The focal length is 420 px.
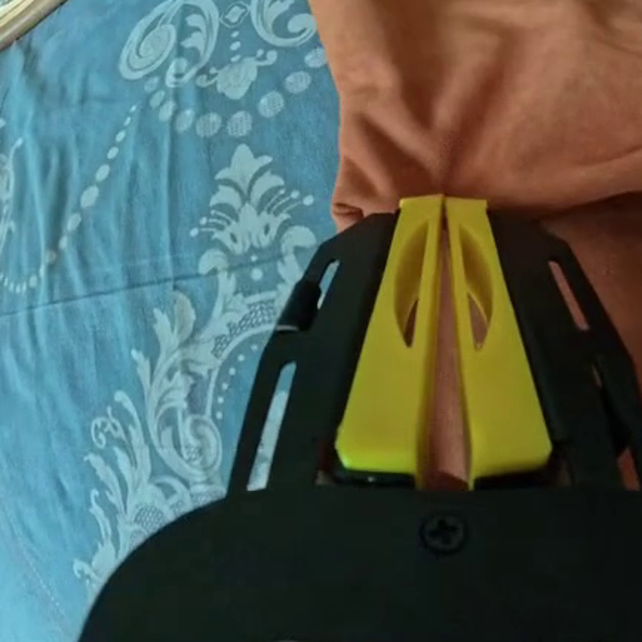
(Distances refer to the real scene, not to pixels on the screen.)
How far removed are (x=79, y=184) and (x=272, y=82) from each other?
0.204 m

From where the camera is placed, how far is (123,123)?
1.120ft

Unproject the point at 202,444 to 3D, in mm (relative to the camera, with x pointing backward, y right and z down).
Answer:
(-251, -73, 74)

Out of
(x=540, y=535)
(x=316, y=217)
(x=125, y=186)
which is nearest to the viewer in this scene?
(x=540, y=535)

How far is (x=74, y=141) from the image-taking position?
36.7 centimetres

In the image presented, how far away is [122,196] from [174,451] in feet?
0.645

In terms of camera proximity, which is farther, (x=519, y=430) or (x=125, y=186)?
(x=125, y=186)

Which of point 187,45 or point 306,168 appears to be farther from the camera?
point 187,45

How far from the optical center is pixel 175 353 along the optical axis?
0.269 meters

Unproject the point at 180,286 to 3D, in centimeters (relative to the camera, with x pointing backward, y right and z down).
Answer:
(-27.7, -9.4, -1.9)

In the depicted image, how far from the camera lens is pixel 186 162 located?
0.977 ft

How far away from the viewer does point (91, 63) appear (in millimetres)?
395

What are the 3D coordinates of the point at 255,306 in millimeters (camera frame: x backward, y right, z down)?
(-252, -39, -8)

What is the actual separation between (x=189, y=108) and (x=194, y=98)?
0.033ft

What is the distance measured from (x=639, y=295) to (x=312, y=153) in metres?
0.213

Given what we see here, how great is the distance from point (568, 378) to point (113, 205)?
347 mm

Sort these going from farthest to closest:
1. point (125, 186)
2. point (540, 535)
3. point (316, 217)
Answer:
point (125, 186) → point (316, 217) → point (540, 535)

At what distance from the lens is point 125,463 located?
0.272 meters

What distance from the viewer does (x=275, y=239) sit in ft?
0.839

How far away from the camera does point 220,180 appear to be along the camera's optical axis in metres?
0.282

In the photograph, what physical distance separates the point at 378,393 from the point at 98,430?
0.916 ft

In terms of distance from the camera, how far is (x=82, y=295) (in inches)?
12.34

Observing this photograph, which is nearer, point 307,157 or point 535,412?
point 535,412
